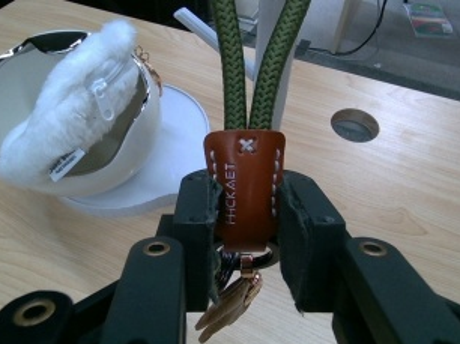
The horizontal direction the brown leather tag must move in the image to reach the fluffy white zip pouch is left.
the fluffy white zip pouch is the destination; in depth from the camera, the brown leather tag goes farther
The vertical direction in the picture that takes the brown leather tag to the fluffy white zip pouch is up.
